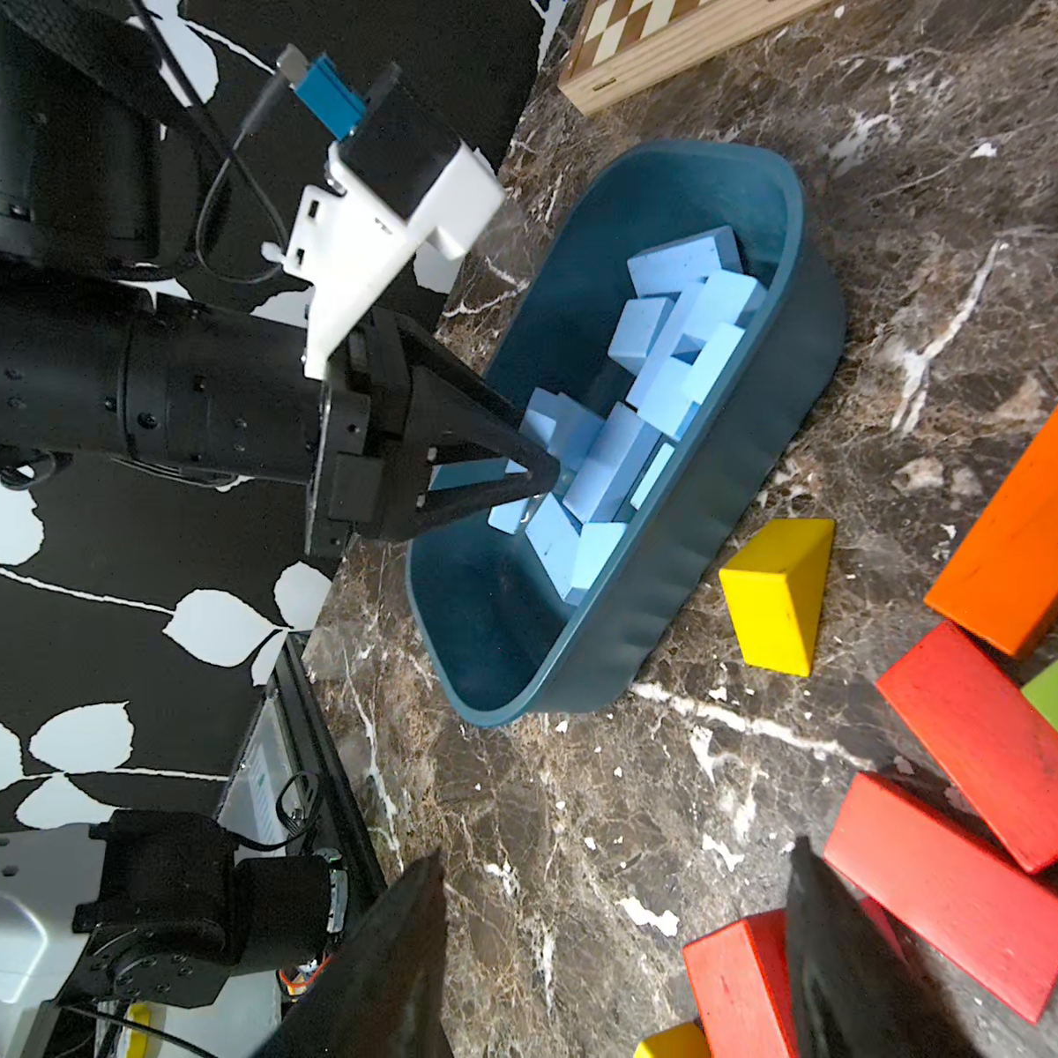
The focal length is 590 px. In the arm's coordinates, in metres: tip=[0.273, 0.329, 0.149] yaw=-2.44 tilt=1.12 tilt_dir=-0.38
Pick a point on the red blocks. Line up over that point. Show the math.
Red blocks: at (957, 889)
Spot straight below the gripper: (894, 872)
Offset right in the image: about 0.017 m
Offset up in the image: about -0.004 m
Image right, in the arm's axes = (cos(yaw), sin(yaw)) = (cos(-2.44), sin(-2.44)) = (-0.764, -0.645)
Image up, in the arm's axes = (-sin(yaw), cos(yaw)) = (0.645, -0.764)
Move = offset right * image right + offset up * image up = 0.017 * (-0.764, -0.645) + (-0.004) * (0.645, -0.764) = (-0.016, -0.008) m
Goal = tip + move = (0.273, 0.329) + (-0.016, -0.008) = (0.257, 0.321) m
Length of the move = sqrt((-0.016)^2 + (-0.008)^2) = 0.018 m
Lined up to begin with (within 0.02 m)? 0.018 < 0.02, so yes
